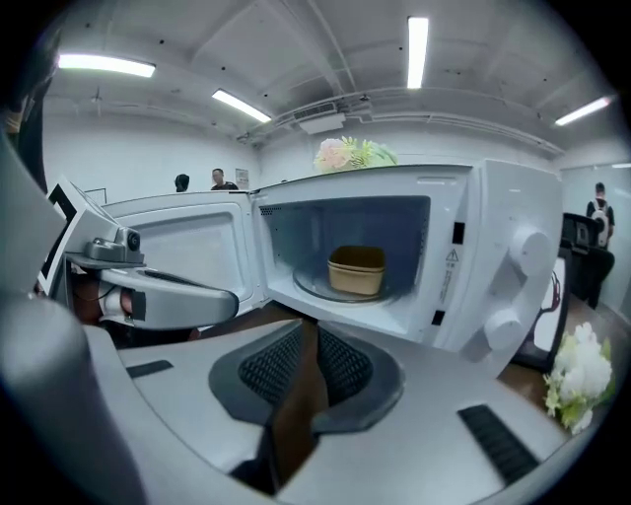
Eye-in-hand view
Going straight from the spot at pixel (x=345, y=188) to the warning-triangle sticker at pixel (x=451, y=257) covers 14.4 cm.
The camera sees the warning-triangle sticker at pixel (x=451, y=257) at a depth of 12.6 cm.
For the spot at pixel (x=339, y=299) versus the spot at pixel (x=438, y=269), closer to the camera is the spot at pixel (x=438, y=269).
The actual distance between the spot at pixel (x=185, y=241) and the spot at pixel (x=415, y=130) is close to 380.9 cm.
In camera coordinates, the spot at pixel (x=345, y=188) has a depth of 17.4 cm.
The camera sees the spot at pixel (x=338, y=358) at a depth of 8.1 cm.
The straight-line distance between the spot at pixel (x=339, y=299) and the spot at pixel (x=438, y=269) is 16.9 cm.
